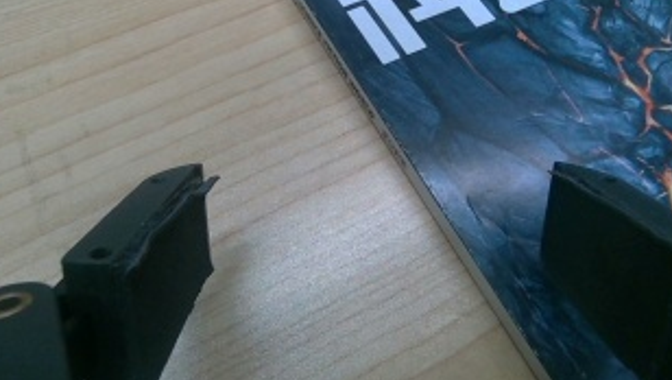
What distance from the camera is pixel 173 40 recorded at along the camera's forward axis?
142 millimetres

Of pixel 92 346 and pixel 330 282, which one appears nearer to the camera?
pixel 92 346

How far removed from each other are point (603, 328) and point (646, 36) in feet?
0.340

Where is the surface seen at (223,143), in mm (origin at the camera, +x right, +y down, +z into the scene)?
(-31, -13, 129)

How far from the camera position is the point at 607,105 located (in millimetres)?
129

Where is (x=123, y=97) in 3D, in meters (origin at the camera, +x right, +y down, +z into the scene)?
(-0.061, -0.027, 0.133)

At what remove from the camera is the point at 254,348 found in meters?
0.109

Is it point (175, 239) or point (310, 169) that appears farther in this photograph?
point (310, 169)

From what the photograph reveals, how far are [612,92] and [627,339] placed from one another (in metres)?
0.082

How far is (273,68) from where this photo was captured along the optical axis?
0.139 metres

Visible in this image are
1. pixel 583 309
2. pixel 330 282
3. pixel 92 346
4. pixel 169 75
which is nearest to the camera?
pixel 92 346

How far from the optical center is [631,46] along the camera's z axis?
13.8 centimetres

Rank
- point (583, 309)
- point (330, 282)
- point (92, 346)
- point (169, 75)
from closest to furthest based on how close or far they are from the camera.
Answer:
point (92, 346) < point (583, 309) < point (330, 282) < point (169, 75)

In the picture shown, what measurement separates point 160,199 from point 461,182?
0.241ft

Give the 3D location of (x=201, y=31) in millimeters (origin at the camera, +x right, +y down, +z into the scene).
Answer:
(-42, -49, 144)

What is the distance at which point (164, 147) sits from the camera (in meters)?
0.128

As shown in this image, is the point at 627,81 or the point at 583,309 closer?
the point at 583,309

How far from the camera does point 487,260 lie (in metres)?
0.112

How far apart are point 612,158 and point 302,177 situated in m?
0.080

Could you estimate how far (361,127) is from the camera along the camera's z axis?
0.435ft

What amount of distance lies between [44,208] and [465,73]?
4.63 inches

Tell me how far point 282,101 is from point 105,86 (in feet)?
0.170

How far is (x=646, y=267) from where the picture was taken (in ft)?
0.221
